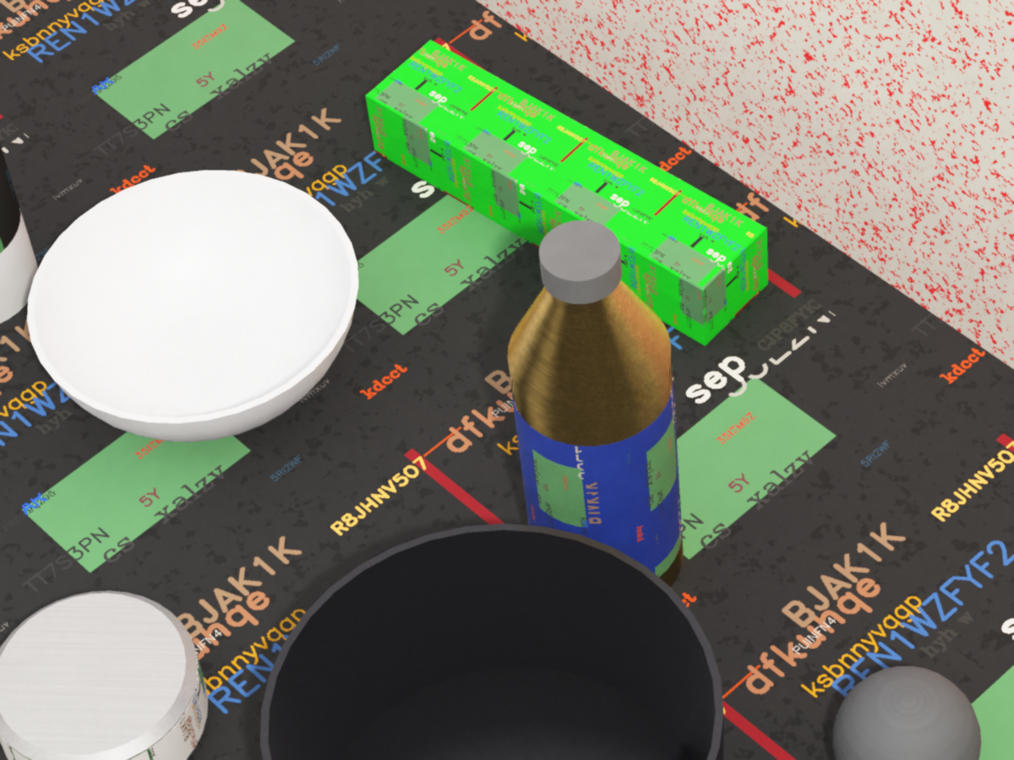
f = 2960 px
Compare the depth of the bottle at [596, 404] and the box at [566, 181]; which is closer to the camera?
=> Looks like the bottle.
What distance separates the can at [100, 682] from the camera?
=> Around 117 cm.
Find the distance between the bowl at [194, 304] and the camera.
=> The depth is 134 cm.
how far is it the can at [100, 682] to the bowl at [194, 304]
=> About 23 cm apart.
